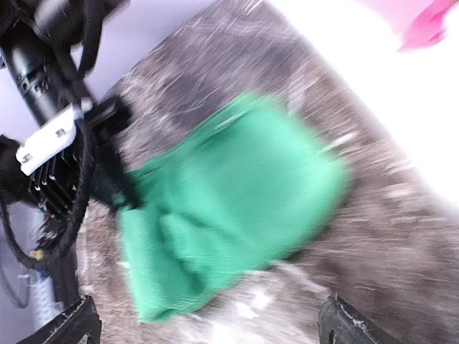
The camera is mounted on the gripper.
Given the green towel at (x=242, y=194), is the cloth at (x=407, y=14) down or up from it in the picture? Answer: up
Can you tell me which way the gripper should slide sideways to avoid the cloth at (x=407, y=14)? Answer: left
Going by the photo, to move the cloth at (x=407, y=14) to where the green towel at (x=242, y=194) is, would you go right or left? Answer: left
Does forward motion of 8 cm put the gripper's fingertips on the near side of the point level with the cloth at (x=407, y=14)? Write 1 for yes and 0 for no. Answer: 1
